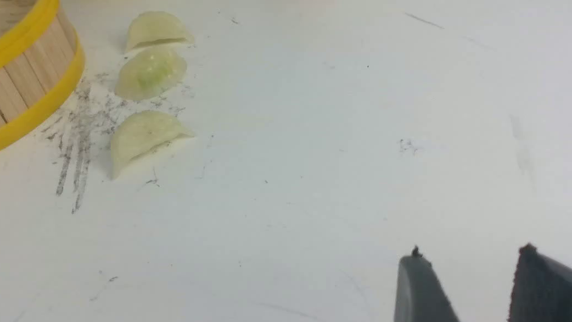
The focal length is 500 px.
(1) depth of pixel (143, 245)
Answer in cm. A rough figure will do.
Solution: The depth is 28 cm.
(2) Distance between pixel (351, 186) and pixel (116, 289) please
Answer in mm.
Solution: Somewhere around 145 mm.
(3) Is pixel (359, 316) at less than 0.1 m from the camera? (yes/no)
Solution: no
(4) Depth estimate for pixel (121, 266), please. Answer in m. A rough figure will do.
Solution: It's about 0.27 m away.
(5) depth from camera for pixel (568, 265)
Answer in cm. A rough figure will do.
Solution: About 25 cm.
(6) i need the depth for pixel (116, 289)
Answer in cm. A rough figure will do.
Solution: That's 26 cm.
